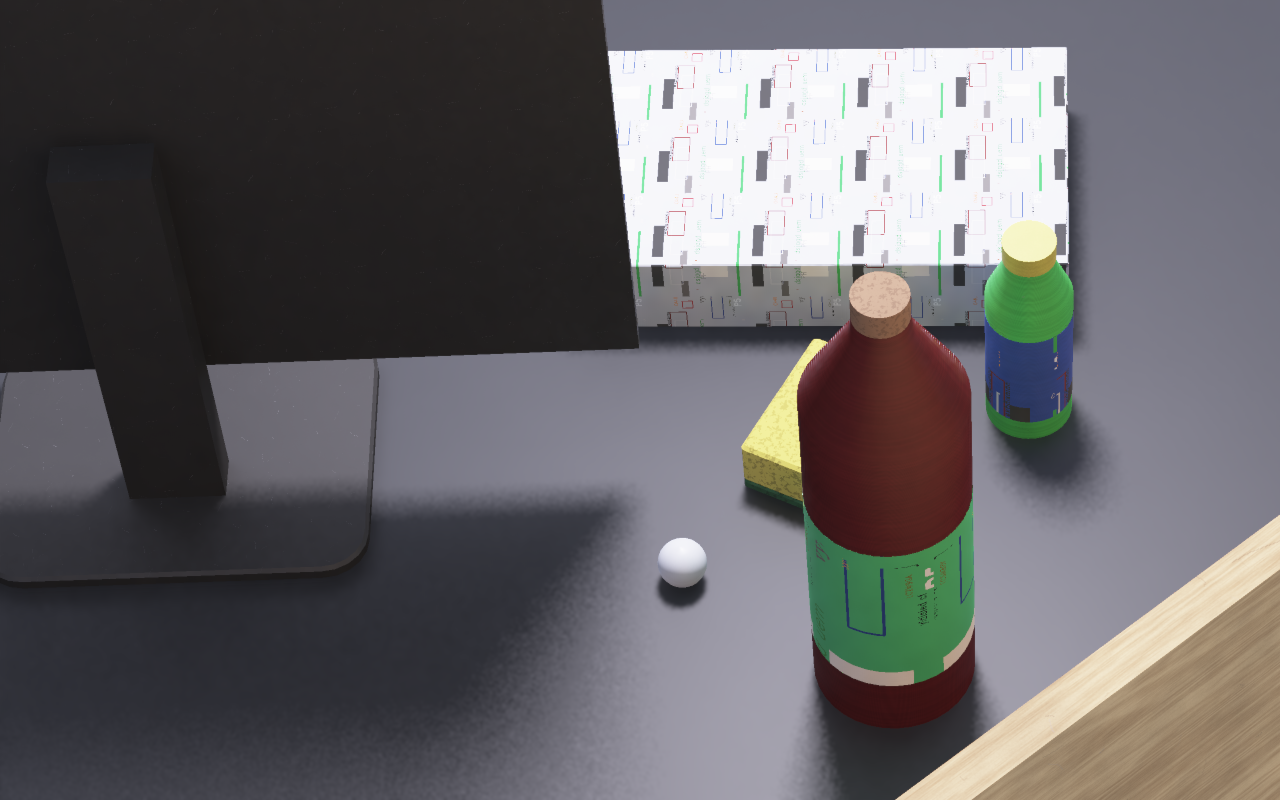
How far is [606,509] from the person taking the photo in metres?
2.424

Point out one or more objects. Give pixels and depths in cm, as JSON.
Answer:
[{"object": "ball", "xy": [682, 562], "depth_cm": 236.7}, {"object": "bottle", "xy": [888, 513], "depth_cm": 216.9}]

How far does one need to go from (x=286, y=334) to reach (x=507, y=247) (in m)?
0.144

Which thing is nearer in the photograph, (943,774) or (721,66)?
(943,774)

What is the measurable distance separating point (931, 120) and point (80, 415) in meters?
0.524

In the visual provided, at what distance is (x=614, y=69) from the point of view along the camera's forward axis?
2561 millimetres

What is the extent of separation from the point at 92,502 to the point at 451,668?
239 mm

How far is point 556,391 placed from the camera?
2.481 metres

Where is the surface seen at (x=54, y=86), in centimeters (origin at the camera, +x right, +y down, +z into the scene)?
(-30.1, -16.1, 221.2)

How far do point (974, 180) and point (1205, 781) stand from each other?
2.322ft

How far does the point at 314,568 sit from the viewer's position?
2401 millimetres

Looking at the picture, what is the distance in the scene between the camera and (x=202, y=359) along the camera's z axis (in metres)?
2.372

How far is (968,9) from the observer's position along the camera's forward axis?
2.648m

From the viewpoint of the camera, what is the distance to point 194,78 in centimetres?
220.6

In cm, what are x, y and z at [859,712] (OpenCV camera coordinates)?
(11.8, 16.8, 231.5)

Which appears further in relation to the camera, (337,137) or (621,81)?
(621,81)

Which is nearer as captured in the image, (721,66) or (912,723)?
(912,723)

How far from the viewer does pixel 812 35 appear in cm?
264.3
